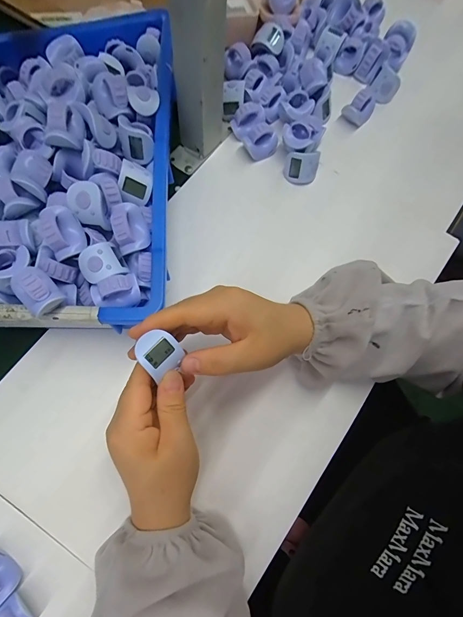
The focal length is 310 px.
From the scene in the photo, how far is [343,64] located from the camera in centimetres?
52.9

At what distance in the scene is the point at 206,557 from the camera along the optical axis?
0.181 m

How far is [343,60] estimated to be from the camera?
529 millimetres

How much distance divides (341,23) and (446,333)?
462 mm

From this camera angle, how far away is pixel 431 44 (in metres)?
0.708

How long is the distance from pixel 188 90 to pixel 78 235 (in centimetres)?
20.7

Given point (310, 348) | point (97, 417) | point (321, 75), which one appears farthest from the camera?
point (321, 75)

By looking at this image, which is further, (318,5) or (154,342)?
(318,5)

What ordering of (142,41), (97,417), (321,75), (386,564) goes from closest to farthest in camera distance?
(386,564) < (97,417) < (142,41) < (321,75)

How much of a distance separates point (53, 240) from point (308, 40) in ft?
1.569

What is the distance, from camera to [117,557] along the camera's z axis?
0.561ft

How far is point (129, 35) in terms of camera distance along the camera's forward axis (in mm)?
426

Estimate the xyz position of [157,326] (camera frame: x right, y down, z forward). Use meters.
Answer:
(-0.054, 0.020, 0.221)

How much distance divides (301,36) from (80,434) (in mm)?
599

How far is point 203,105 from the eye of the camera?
39.0 centimetres

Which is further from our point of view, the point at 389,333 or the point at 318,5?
the point at 318,5

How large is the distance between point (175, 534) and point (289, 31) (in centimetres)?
60.9

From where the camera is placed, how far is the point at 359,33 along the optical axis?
1.750 ft

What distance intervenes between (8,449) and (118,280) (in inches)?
8.20

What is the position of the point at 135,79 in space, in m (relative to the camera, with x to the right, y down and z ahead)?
(-0.107, -0.228, 0.389)

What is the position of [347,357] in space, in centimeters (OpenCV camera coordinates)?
(9.5, 4.8, 25.9)

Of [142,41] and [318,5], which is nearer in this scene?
[142,41]

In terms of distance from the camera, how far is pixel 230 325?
0.233 meters
